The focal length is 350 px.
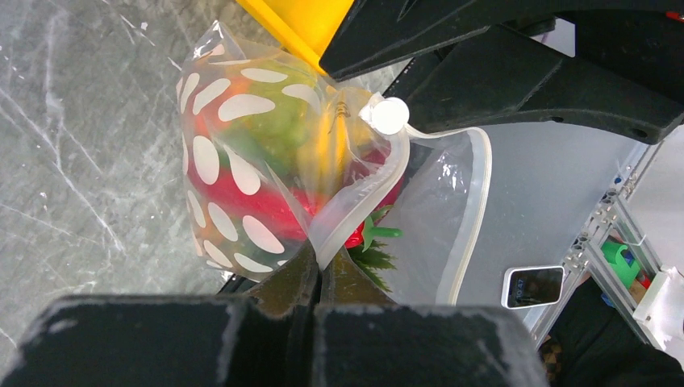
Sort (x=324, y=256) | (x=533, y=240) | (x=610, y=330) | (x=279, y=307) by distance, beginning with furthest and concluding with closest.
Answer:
1. (x=610, y=330)
2. (x=533, y=240)
3. (x=324, y=256)
4. (x=279, y=307)

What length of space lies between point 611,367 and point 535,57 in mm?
1004

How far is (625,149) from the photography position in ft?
2.401

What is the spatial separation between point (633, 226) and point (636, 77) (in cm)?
79.5

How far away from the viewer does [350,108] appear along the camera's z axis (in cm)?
17.0

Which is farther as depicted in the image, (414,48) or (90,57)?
(90,57)

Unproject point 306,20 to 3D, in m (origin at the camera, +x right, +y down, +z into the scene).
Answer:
(-0.043, -0.220, 0.436)

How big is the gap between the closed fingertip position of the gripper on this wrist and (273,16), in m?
0.303

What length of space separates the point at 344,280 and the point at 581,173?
29.93 inches

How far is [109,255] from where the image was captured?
0.384 meters

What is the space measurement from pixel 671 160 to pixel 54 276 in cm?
147.8

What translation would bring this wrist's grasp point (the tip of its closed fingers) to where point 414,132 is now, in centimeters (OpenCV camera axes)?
(4.4, -5.0, 2.9)

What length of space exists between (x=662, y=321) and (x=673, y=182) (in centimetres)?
50.2

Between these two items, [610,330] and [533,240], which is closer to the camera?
[533,240]

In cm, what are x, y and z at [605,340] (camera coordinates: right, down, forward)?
(67.7, 37.1, 88.1)

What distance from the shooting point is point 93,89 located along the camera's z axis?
361 mm

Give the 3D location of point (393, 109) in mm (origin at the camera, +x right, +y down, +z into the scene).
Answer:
(24, -40, 160)

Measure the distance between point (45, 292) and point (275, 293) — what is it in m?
0.420

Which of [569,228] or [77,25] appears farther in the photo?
[569,228]

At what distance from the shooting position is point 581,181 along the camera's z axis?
0.684 meters

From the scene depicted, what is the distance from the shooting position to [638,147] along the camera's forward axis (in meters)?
0.750

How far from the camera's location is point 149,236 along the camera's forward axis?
0.398 meters

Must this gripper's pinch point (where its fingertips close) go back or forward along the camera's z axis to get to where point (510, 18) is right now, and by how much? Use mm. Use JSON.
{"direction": "back", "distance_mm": 43}

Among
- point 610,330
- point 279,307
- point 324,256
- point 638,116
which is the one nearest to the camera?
point 279,307

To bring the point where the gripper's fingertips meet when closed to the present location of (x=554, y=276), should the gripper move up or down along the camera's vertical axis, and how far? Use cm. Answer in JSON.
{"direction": "down", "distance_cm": 13.8}

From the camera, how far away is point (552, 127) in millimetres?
633

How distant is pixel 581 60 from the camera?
15.4 cm
